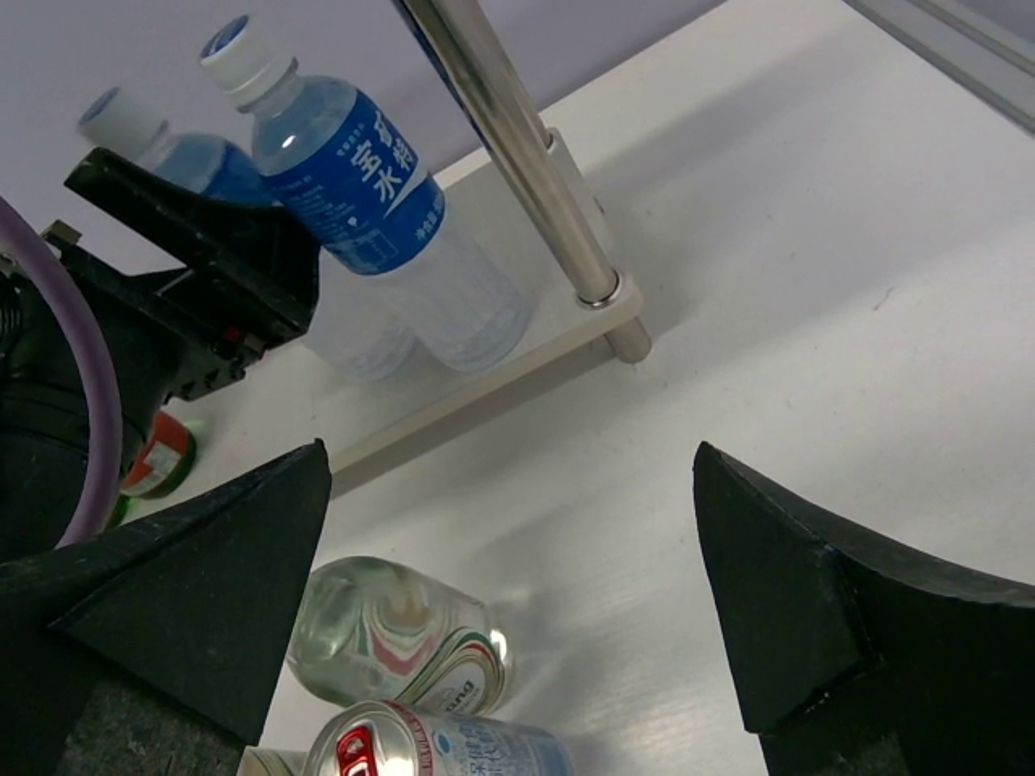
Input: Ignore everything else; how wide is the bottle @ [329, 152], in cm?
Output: 6.0 centimeters
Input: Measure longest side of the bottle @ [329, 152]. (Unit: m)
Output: 0.208 meters
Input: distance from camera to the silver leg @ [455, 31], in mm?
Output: 241 millimeters
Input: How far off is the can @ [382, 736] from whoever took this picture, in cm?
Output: 22.1 centimeters
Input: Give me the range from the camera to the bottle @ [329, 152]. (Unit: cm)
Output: 26.5 centimeters
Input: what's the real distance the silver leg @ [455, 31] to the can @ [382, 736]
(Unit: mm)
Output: 260 millimeters
